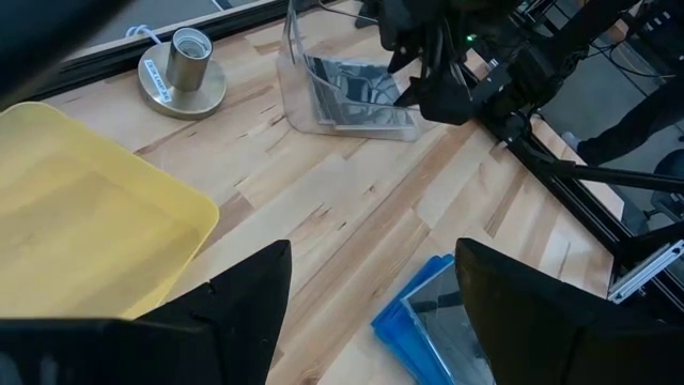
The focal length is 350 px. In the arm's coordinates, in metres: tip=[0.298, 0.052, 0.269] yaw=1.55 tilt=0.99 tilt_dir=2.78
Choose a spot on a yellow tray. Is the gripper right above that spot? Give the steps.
Yellow tray: at (108, 225)
Where the gripper would land: (220, 358)
Error right in the picture ≈ -0.124 m
Error up in the picture ≈ 0.108 m
Picture right, in the arm's axes = (cos(yaw), sin(yaw)) = (cos(1.55), sin(1.55)) = (0.021, 1.000)
Picture up, in the arm's axes = (-sin(yaw), cos(yaw)) = (-1.000, 0.021)
Move = error right × picture right + error up × picture up = -0.124 × (0.021, 1.000) + 0.108 × (-1.000, 0.021) = (-0.111, -0.122) m
Goal = tip + move = (0.298, 0.052) + (-0.111, -0.122) = (0.187, -0.070) m
Length of the move = √((-0.111)² + (-0.122)²) = 0.165 m
Lined up (within 0.02 m)? 0.165 ≥ 0.02, so no
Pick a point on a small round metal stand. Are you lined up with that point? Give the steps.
Small round metal stand: at (182, 78)
Where the gripper would land: (220, 358)
Error right in the picture ≈ -0.100 m
Error up in the picture ≈ 0.269 m
Picture right, in the arm's axes = (cos(yaw), sin(yaw)) = (cos(1.55), sin(1.55)) = (0.021, 1.000)
Picture up, in the arm's axes = (-sin(yaw), cos(yaw)) = (-1.000, 0.021)
Move = error right × picture right + error up × picture up = -0.100 × (0.021, 1.000) + 0.269 × (-1.000, 0.021) = (-0.271, -0.094) m
Goal = tip + move = (0.298, 0.052) + (-0.271, -0.094) = (0.027, -0.042) m
Length of the move = √((-0.271)² + (-0.094)²) = 0.287 m
Lined up (within 0.02 m)? 0.287 ≥ 0.02, so no
